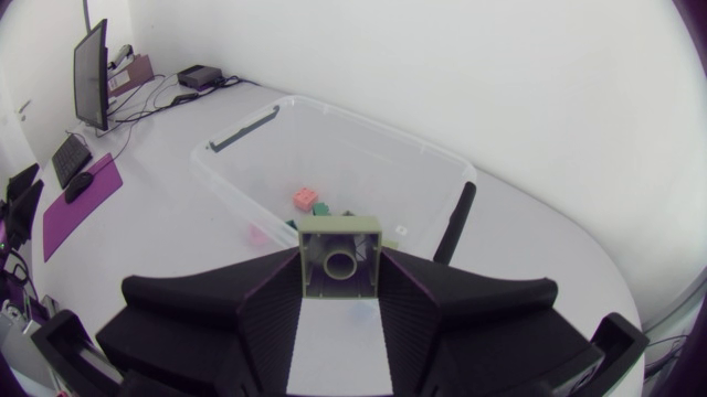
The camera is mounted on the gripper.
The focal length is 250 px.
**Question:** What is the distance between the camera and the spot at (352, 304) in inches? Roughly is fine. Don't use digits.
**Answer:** Twelve inches.

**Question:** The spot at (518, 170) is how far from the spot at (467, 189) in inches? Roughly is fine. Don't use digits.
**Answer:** Fifteen inches.

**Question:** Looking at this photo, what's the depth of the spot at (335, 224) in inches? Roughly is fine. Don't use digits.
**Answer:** Four inches.

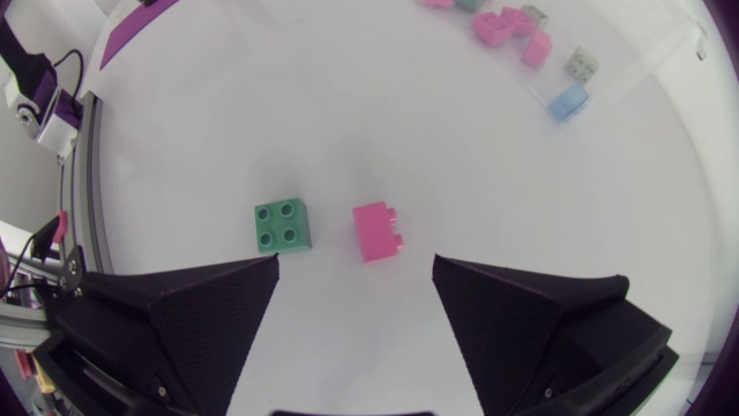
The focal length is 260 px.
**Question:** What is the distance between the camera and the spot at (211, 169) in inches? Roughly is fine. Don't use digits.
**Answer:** Eight inches.

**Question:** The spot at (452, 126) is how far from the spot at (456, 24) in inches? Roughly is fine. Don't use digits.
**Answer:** Five inches.

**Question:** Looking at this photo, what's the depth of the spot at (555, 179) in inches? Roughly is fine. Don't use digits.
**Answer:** Seven inches.

